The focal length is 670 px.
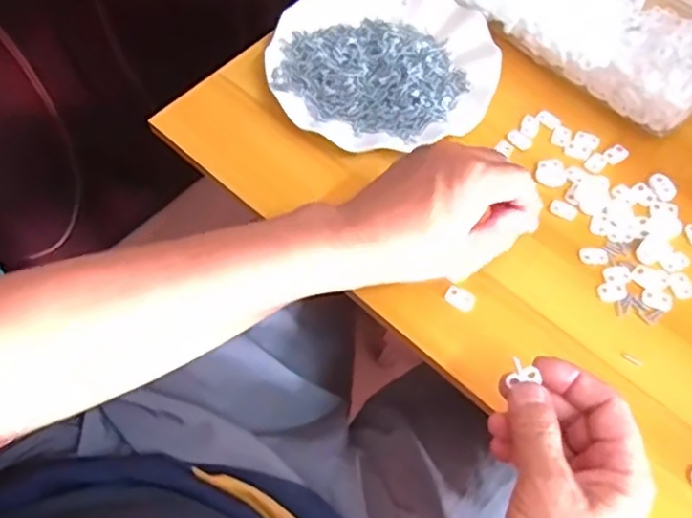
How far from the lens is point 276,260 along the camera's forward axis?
379mm

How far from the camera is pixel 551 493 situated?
1.042ft

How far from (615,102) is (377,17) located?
21.4 cm

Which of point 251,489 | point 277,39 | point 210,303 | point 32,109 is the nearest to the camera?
point 210,303

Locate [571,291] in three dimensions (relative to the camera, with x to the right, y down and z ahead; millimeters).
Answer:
(155, 23, 457)

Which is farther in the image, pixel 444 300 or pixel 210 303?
pixel 444 300

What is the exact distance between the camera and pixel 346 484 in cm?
46.4

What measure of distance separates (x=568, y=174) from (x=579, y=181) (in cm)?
1.0

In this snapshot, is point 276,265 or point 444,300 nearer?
point 276,265

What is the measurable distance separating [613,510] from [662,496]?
10.5cm

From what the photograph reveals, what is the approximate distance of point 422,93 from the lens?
52.1 centimetres

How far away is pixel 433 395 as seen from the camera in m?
0.530

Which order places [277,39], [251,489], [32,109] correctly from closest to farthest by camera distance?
[251,489], [277,39], [32,109]

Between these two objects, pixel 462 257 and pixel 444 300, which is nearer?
pixel 462 257

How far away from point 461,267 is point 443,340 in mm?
59

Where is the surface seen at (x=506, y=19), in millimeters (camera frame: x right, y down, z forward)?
(132, -197, 546)

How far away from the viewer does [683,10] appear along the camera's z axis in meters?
0.586

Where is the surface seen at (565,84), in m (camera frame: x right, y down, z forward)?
(0.182, -0.144, 0.548)

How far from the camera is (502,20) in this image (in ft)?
1.801

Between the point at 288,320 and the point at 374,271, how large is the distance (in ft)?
0.627

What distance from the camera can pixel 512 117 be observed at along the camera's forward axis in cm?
53.1

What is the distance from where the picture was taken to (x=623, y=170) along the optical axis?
504 mm

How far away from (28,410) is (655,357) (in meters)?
0.374
